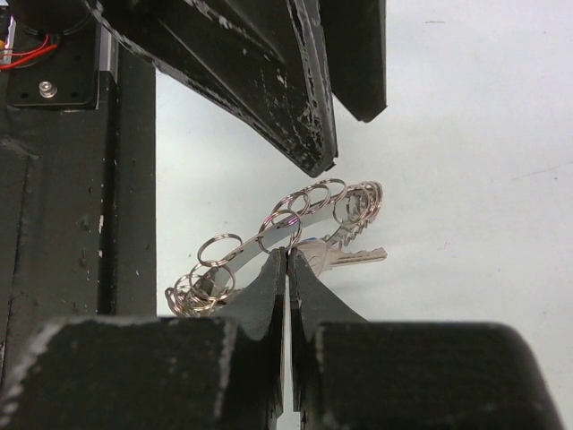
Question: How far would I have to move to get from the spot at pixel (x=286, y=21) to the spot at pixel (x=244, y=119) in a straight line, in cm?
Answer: 3.5 cm.

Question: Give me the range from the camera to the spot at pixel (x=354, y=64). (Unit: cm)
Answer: 13.8 cm.

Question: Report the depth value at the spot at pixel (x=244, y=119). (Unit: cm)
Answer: 11.8 cm.

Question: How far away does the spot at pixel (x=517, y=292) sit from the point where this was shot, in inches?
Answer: 12.6 in.

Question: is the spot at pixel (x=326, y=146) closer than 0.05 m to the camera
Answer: Nope.

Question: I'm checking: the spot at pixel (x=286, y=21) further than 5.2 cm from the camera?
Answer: Yep.

